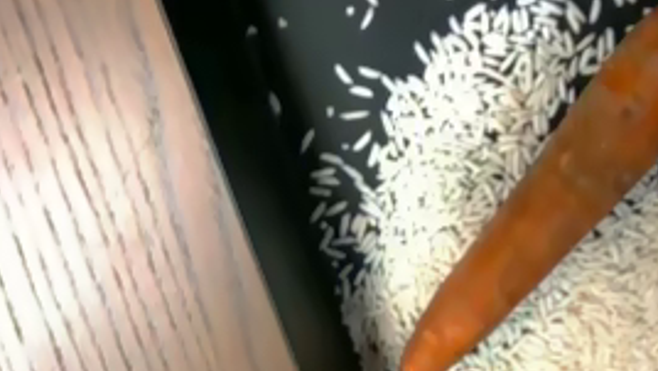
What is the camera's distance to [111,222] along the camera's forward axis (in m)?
0.23

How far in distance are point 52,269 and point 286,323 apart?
7.6 cm

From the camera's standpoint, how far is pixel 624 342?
0.22m

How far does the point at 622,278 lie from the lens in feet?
0.72

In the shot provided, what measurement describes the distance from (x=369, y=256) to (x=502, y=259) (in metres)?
0.04

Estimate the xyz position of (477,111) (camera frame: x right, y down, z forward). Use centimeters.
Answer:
(4.1, -2.0, 21.7)

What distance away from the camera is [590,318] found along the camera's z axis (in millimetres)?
222

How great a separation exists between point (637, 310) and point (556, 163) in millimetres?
58

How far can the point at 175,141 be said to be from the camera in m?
0.23

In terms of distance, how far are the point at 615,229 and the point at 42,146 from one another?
0.16 metres

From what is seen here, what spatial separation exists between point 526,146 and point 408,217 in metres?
0.04

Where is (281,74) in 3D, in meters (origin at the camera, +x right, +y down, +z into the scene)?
(-0.012, -0.029, 0.219)

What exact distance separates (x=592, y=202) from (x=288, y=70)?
3.43 inches

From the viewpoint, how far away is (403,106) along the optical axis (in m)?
0.22

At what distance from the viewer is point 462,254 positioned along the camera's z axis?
222 mm

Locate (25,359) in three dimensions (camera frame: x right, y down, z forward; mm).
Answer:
(-85, 50, 239)

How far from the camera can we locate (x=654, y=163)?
216 mm

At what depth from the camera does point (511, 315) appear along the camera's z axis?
224 millimetres
